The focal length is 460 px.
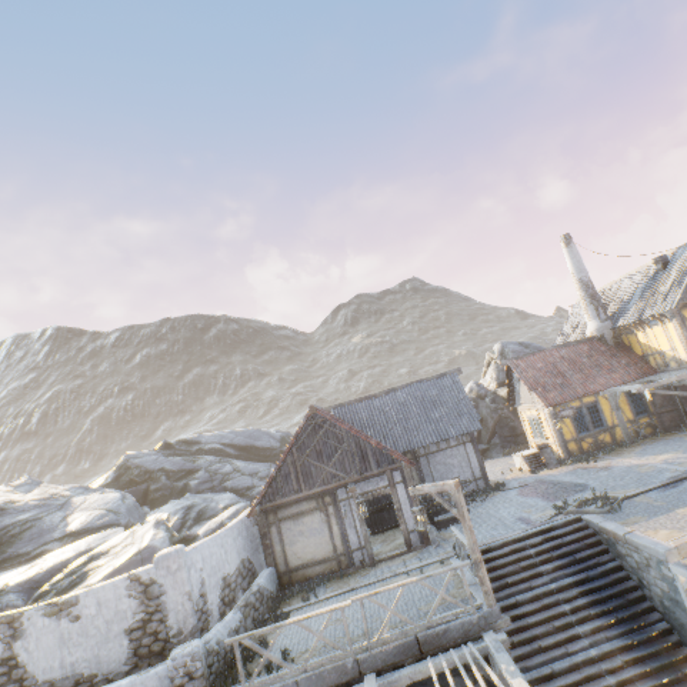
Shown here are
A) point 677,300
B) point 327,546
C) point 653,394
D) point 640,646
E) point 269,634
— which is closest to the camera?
point 640,646

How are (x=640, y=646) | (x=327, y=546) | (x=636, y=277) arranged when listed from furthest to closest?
1. (x=636, y=277)
2. (x=327, y=546)
3. (x=640, y=646)

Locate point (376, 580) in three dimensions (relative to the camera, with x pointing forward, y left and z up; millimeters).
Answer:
(15338, -1139, -7625)

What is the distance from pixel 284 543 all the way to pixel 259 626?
310 cm

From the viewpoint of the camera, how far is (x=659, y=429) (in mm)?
22929

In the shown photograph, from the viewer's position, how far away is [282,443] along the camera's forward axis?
3895 cm

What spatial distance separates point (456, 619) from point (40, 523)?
21.9 meters

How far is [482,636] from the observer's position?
11.2m

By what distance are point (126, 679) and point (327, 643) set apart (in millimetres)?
4703

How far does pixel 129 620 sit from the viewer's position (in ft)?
41.1

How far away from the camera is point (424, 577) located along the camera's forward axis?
11354 mm

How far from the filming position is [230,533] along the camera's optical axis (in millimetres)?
15828

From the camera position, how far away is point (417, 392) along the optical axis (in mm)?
24504

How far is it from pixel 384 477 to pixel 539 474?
956 cm

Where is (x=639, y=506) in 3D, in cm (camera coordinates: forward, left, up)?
(1460, -961, -527)

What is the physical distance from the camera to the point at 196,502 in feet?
92.6

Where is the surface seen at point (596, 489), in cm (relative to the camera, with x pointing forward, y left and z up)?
(1756, -986, -564)

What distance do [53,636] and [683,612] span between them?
51.3 feet

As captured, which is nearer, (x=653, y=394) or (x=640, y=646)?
(x=640, y=646)

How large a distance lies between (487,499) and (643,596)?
27.4 feet

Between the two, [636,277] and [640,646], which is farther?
[636,277]

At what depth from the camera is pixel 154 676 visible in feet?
37.5

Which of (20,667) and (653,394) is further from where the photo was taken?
(653,394)
